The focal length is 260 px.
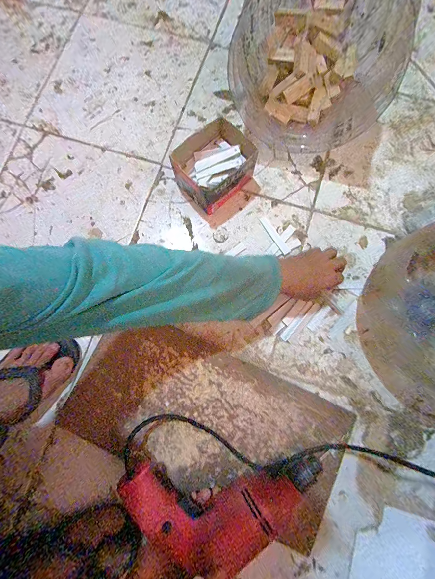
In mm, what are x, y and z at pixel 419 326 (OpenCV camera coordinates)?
(336, 62, 433)

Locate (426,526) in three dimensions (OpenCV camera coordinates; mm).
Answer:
(304, 346, 378)

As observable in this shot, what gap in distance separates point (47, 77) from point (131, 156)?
25.3 cm

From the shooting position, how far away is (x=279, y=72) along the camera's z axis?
1.552ft

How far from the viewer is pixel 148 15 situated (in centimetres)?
55.8

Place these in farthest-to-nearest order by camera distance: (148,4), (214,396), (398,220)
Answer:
1. (148,4)
2. (398,220)
3. (214,396)

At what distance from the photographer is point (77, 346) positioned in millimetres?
418

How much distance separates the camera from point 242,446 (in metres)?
0.392

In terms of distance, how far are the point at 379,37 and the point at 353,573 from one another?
831mm

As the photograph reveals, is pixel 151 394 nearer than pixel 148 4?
Yes

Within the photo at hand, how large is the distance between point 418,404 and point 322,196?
0.387 metres

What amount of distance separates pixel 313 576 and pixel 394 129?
762mm

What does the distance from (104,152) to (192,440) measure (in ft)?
1.759

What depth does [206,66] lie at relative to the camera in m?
0.529

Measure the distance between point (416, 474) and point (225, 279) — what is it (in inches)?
16.82

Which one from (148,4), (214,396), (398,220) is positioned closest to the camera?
(214,396)

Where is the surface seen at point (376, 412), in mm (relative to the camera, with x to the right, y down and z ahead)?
(256, 199, 418)

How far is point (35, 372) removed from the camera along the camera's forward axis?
0.396m

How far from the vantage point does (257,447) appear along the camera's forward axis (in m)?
0.392

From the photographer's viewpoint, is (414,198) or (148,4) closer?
(414,198)

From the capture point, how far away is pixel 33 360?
40.1 centimetres

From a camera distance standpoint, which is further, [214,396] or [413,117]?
[413,117]

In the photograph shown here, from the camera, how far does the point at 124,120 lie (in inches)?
20.06
